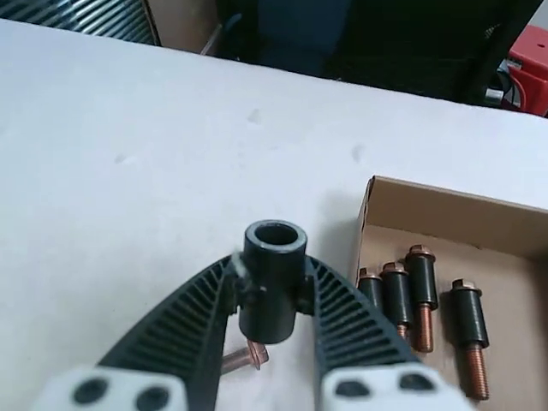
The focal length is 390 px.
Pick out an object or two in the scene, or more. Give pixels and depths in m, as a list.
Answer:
- black sleeve (274, 290): 0.122 m

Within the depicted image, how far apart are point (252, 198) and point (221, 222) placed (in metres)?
0.040

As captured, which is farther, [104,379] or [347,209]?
[347,209]

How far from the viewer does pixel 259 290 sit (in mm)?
122

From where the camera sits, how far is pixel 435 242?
0.330 m

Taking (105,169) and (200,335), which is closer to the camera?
(200,335)

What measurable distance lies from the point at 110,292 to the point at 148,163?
14.5 centimetres

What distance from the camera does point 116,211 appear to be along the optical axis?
1.093 feet

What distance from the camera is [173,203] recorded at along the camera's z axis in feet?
1.129

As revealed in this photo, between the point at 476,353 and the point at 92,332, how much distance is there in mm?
256

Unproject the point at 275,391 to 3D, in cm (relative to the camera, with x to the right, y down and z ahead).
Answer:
(-0.3, 11.7, 24.4)

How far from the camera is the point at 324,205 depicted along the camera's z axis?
13.94 inches

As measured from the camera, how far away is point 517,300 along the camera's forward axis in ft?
0.983

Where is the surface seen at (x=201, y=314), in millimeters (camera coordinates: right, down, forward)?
(-21, 29, 103)

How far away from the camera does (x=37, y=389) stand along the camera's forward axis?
9.21 inches

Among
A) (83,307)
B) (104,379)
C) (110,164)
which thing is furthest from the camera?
(110,164)

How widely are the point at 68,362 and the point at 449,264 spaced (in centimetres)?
28.6

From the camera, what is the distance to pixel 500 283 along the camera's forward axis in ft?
1.009
